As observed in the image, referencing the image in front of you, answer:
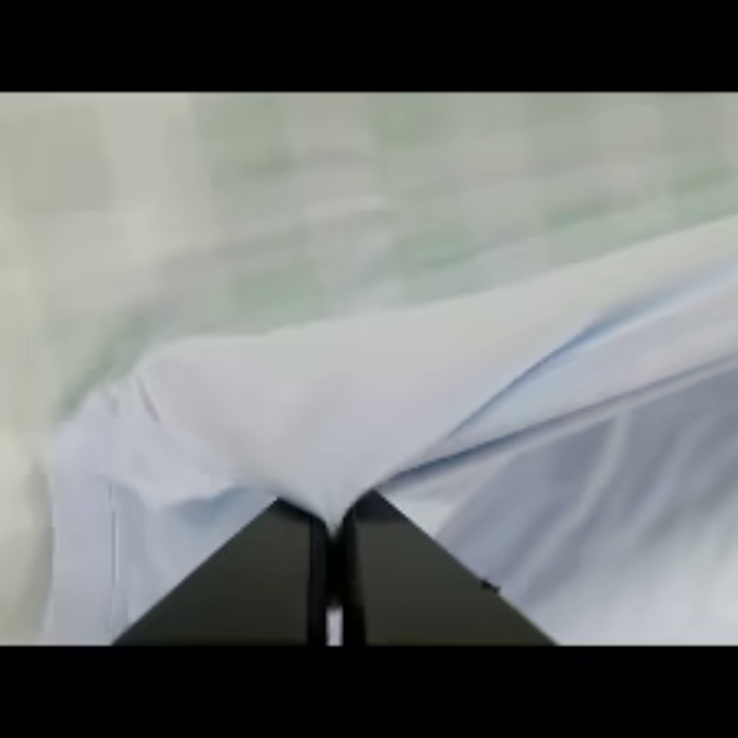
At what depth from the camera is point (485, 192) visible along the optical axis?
37.2 centimetres

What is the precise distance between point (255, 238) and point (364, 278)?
52 mm

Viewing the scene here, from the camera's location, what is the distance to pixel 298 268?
1.145ft

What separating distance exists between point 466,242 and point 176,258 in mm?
134

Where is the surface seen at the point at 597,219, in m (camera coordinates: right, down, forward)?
(0.125, -0.080, 0.389)

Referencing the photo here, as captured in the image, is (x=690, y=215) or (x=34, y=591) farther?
(x=690, y=215)

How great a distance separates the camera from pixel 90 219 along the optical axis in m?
0.33

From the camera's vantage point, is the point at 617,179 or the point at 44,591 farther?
the point at 617,179

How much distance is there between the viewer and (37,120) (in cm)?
32.0

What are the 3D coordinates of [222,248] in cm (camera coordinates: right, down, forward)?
(-5.2, -5.7, 34.0)

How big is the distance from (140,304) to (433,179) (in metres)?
0.14

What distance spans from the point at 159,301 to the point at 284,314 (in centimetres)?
5.4

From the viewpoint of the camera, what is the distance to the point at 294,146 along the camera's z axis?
0.35 metres

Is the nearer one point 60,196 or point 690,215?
point 60,196

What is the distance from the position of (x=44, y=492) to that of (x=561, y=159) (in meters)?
0.28

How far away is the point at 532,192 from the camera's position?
14.91 inches

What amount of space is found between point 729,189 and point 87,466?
343 mm

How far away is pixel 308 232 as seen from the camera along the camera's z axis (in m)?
0.35

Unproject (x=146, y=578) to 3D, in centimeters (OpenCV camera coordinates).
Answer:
(-8.1, 8.1, 32.4)

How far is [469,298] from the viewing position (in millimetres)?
372

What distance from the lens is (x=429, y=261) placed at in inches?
14.40
